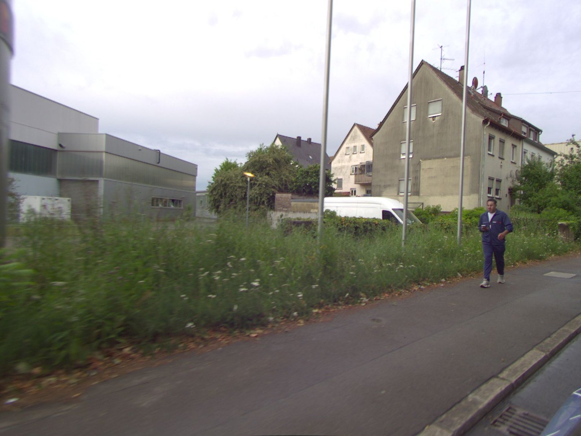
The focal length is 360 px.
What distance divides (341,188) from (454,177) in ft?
74.4

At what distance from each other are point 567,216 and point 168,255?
68.8 feet

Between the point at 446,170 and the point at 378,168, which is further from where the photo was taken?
the point at 378,168

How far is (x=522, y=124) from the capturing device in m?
30.4

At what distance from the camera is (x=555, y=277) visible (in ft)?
26.0

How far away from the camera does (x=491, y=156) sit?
2469 cm

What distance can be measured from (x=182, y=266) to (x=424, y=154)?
25000 mm

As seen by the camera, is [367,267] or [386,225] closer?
[367,267]

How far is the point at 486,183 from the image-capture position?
79.4 feet

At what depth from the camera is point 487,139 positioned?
23.8 m

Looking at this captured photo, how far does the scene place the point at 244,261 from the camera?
558cm

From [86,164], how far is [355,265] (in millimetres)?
39702

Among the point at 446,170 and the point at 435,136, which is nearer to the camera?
the point at 446,170

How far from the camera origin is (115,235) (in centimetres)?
467

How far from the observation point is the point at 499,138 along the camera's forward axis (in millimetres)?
25470

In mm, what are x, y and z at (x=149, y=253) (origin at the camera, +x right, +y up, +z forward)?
(-2006, -488, 5137)

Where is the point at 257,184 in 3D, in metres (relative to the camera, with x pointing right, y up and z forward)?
(-3.03, 3.01, 33.27)

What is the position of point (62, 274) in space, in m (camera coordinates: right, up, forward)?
(-2.66, -0.63, 4.24)

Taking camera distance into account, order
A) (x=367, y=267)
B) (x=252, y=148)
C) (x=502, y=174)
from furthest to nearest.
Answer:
(x=252, y=148) → (x=502, y=174) → (x=367, y=267)

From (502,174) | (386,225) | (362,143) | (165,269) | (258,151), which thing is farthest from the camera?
(362,143)

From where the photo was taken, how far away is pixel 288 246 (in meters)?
7.54

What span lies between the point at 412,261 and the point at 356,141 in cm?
3957

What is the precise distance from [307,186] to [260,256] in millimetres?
27785
